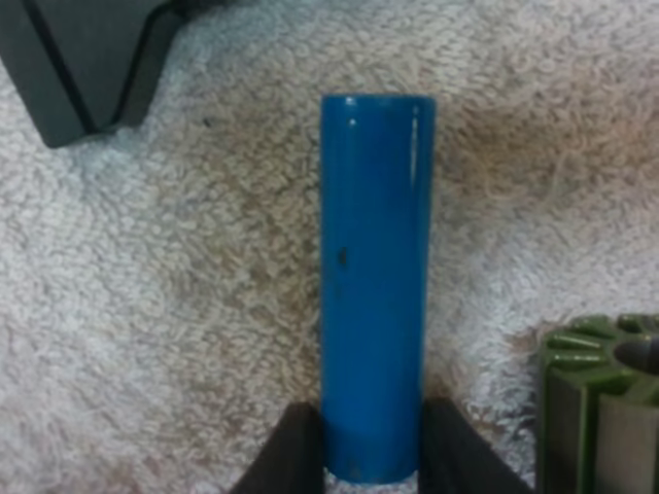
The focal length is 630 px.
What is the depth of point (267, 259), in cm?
11.3
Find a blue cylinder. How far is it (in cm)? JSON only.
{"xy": [376, 174], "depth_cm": 8.2}
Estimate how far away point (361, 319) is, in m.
0.087
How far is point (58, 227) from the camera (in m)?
0.110
